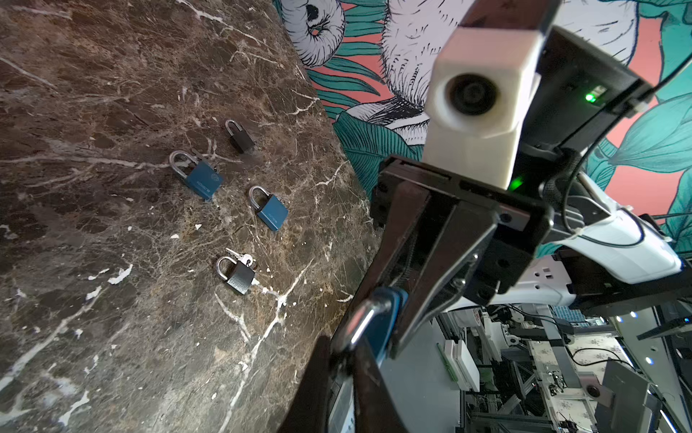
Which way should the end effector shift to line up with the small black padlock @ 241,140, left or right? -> Left.
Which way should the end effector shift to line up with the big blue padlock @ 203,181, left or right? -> Left.
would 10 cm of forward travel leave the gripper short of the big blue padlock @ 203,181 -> Yes.
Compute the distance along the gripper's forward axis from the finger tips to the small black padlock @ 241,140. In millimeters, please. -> About 328 mm.
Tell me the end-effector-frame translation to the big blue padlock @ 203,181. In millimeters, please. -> 168 mm to the left, 21 mm down, 230 mm forward.
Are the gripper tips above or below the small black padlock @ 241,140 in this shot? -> Below.
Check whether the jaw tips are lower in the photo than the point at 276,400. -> No.
